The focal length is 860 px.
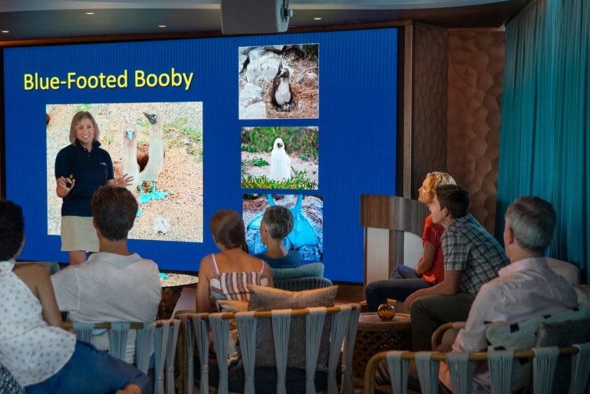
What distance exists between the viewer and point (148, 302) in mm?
3907

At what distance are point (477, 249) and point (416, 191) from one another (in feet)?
13.8

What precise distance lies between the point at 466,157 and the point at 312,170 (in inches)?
67.5

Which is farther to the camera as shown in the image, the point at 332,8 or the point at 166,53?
the point at 166,53

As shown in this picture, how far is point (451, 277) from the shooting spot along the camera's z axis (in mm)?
5105

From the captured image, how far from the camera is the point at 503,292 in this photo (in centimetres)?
332

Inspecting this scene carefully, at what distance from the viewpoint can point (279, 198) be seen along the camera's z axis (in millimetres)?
9784

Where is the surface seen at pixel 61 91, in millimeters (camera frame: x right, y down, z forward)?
(-2947, -1336, 10791)

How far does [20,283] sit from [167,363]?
107 cm

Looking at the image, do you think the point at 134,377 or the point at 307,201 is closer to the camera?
the point at 134,377

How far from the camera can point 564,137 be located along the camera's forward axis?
6.31 m

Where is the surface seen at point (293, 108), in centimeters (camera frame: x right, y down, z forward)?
(-2, -99, 967)

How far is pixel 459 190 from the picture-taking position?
17.8 feet

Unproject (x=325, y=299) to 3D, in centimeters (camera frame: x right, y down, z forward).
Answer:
(15, 49, 416)

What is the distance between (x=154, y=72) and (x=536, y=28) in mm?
4706

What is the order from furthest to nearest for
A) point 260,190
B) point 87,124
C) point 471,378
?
point 260,190 > point 87,124 > point 471,378

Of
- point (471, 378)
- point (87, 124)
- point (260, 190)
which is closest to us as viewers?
point (471, 378)

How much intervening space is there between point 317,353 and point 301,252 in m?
5.55

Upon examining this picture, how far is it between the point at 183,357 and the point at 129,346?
2.01 feet

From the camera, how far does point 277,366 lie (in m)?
4.08

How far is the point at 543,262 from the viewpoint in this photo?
3.44 metres

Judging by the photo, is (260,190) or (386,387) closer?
(386,387)

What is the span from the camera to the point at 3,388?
311 centimetres
